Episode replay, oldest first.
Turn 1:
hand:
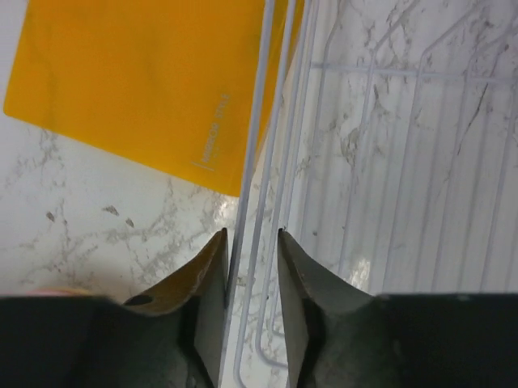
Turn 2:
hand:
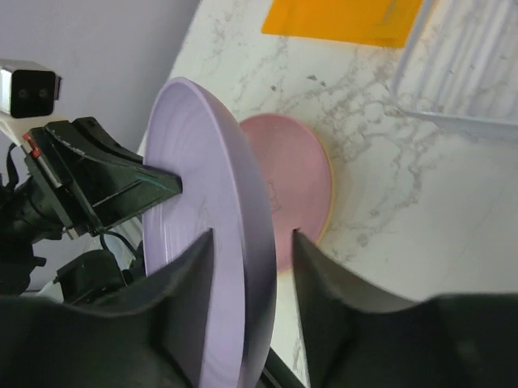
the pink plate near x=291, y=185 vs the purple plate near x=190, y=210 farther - The pink plate.
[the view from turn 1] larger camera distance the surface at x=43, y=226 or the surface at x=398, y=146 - The surface at x=43, y=226.
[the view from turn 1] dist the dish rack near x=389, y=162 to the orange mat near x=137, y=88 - 8 inches.
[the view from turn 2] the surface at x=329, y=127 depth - 15 inches.
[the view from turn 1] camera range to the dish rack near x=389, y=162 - 9 inches.
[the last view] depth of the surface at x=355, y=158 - 14 inches.
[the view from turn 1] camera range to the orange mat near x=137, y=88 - 10 inches.
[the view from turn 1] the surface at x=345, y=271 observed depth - 9 inches.
